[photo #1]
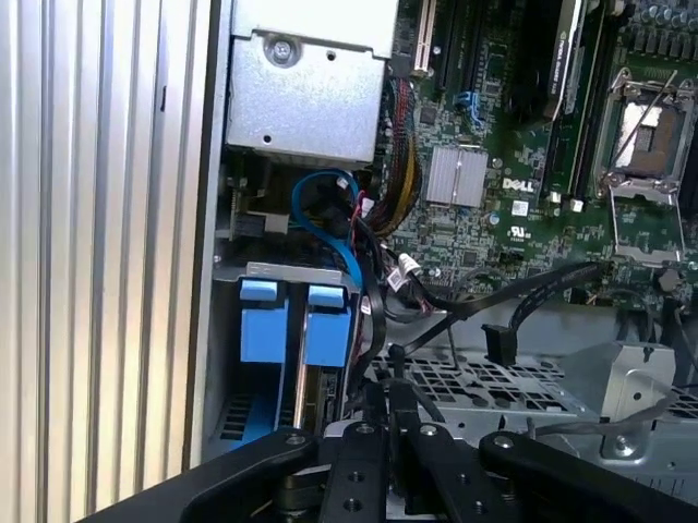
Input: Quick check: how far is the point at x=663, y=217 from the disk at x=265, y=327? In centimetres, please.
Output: That's roughly 35.0 cm.
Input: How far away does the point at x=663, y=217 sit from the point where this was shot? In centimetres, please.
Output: Somewhere near 36.0 cm.
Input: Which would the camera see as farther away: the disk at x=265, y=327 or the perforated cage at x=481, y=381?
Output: The perforated cage is more distant.
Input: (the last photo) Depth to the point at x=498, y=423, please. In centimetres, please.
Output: It's about 28.8 cm away.
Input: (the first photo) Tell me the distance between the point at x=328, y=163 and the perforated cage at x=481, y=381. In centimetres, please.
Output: Just about 21.9 cm.
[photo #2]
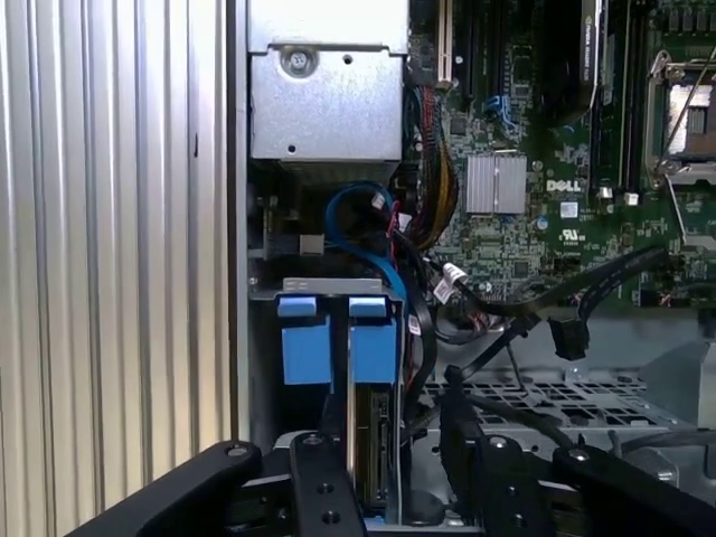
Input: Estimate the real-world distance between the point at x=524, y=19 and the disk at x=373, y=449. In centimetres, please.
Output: I'd say 31.1 cm.
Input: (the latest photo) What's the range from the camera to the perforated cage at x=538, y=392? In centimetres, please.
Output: I'd estimate 32.6 cm.
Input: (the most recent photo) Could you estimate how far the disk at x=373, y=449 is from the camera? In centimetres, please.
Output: Its depth is about 20.7 cm.
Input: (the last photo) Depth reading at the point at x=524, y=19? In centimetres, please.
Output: The point at x=524, y=19 sits about 31.9 cm away.
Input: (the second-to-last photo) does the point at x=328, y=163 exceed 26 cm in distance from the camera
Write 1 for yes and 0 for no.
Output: 0
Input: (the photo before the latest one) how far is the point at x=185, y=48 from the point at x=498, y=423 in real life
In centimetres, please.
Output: 28.0 cm
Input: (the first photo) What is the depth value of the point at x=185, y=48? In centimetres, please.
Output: Its depth is about 16.6 cm.
